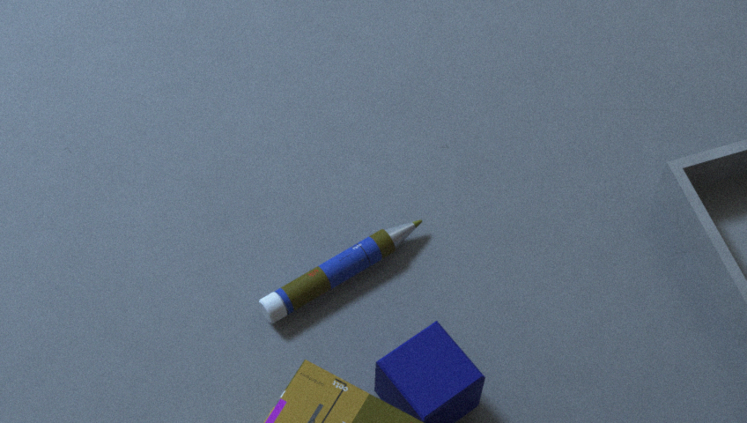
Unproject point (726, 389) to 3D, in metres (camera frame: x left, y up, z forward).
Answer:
(-0.190, -0.096, 0.629)

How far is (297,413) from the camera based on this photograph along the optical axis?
22.61 inches

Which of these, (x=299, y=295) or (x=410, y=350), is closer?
(x=410, y=350)

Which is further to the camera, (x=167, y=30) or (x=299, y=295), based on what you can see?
(x=167, y=30)

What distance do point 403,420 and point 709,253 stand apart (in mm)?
203

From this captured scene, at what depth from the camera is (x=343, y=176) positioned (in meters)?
0.70

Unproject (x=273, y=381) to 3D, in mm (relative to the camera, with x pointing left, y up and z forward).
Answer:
(54, -91, 627)

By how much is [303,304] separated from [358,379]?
0.170 feet

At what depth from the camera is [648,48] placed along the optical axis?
2.469ft

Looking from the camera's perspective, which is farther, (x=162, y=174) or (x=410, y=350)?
(x=162, y=174)

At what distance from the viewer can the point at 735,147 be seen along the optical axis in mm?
675

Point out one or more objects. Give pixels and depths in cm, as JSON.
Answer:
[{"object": "cube", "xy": [430, 378], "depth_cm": 58.6}]

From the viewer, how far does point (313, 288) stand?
2.105 ft

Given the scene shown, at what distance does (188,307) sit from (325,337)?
79mm

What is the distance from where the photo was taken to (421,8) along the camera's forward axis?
0.77 m

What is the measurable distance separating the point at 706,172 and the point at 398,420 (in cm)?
24.6

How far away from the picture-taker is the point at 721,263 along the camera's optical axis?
2.087 feet

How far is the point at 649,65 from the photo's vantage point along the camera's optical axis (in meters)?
0.74
